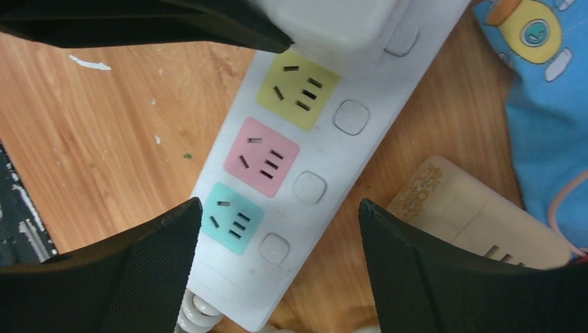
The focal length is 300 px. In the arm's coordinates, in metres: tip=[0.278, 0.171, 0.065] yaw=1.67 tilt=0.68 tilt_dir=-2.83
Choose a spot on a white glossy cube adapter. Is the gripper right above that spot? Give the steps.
White glossy cube adapter: pixel (340, 30)
Spot straight below the gripper: (284, 195)
Offset right in the image ≈ 0.028 m
Offset up in the image ≈ 0.070 m
Image right, in the arm's axes = (cos(yaw), sin(yaw)) = (cos(1.67), sin(1.67)) = (-0.099, 0.995)
Image up, in the arm's axes = (-sin(yaw), cos(yaw)) = (-0.995, -0.099)
Move = offset right · image right + offset up · image up = 0.028 · (-0.099, 0.995) + 0.070 · (-0.995, -0.099) = (-0.072, 0.021) m
New position = tip + move = (0.278, 0.171) + (-0.072, 0.021) = (0.206, 0.192) m
Distance to move = √((-0.072)² + 0.021²) = 0.075 m
Lined up (within 0.02 m)? 0.075 ≥ 0.02, so no
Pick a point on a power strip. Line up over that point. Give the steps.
Power strip: pixel (309, 121)
Spot straight below the gripper: (284, 195)
Offset right in the image ≈ 0.013 m
Offset up in the image ≈ 0.040 m
Image right, in the arm's axes = (cos(yaw), sin(yaw)) = (cos(1.67), sin(1.67)) = (-0.099, 0.995)
Image up, in the arm's axes = (-sin(yaw), cos(yaw)) = (-0.995, -0.099)
Move = offset right · image right + offset up · image up = 0.013 · (-0.099, 0.995) + 0.040 · (-0.995, -0.099) = (-0.041, 0.009) m
New position = tip + move = (0.278, 0.171) + (-0.041, 0.009) = (0.237, 0.180) m
Distance to move = √((-0.041)² + 0.009²) = 0.042 m
Lined up already (within 0.02 m)? 0.042 ≥ 0.02, so no
